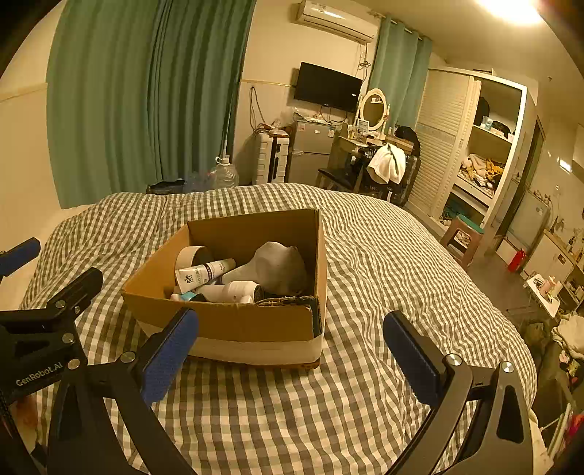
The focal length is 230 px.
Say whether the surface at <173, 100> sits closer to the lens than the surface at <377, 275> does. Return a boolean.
False
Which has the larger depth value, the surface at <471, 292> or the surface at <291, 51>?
The surface at <291, 51>
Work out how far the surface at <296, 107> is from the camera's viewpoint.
2.09 m
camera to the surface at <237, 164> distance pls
2.32 m
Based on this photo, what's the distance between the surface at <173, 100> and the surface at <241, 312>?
2.45 m
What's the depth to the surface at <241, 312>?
0.17 m
